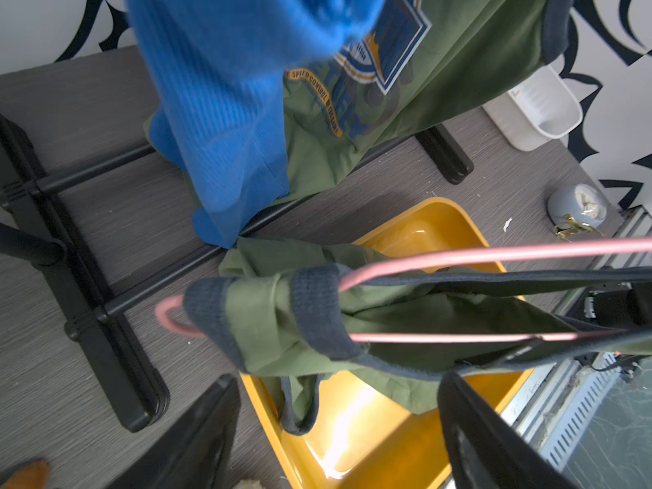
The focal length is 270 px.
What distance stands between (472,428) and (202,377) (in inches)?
13.01

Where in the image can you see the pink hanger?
(486, 253)

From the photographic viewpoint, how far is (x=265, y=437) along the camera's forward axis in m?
0.324

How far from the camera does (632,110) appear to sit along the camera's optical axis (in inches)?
20.84

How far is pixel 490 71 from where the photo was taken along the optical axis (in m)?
0.241

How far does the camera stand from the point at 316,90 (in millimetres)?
330

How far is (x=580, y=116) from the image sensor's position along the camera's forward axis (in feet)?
1.737

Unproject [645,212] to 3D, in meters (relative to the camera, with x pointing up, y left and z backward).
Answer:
(0.069, -0.726, -0.594)

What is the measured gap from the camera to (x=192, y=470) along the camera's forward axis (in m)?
0.074

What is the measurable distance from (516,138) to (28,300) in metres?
0.792

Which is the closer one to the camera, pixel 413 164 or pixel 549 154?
pixel 413 164

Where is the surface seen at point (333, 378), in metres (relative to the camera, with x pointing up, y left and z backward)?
(-0.159, -0.010, -0.354)

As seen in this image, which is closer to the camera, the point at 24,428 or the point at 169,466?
the point at 169,466

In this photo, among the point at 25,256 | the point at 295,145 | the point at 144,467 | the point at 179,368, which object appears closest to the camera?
the point at 144,467

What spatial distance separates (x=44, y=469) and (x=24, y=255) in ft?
0.629

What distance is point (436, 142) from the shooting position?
477mm

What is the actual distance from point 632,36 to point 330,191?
0.637 metres

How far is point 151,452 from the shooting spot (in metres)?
0.069
